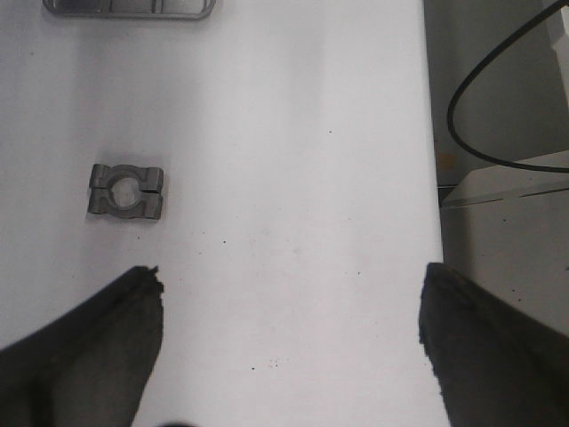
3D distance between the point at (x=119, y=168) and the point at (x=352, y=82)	7.8 inches
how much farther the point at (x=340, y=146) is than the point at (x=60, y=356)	11.0 inches
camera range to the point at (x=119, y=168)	13.2 inches
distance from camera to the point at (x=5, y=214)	13.1 inches
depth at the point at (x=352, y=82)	14.3 inches
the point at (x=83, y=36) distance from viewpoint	14.6 inches
